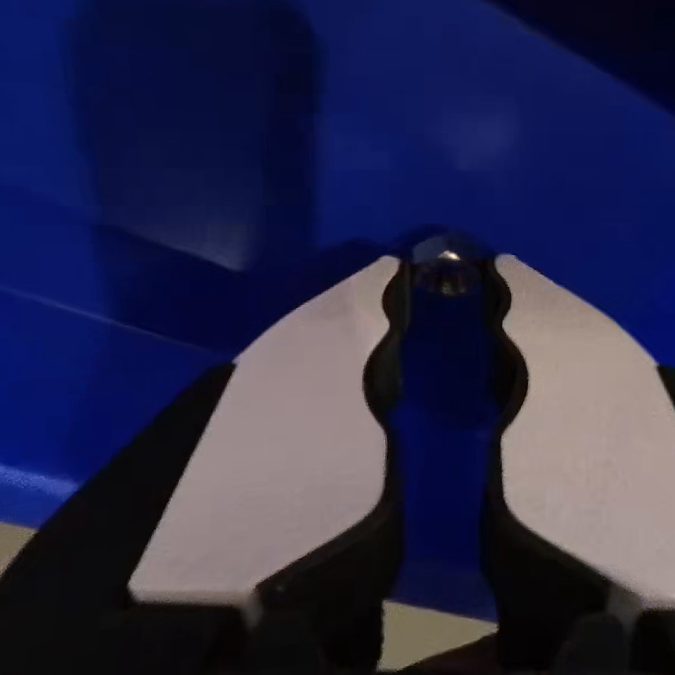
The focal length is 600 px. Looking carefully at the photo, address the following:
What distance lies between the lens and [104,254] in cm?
15.4

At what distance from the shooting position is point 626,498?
69mm

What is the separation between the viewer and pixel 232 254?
0.152 metres

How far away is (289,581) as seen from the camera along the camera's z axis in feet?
0.222

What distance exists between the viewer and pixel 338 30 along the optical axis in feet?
0.396

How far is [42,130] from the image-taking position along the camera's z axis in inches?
5.43

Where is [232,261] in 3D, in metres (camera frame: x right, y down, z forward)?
(-0.024, -0.019, 0.153)

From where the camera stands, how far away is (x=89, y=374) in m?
0.151

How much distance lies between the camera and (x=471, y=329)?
16.3 cm

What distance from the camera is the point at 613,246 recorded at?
0.464 feet
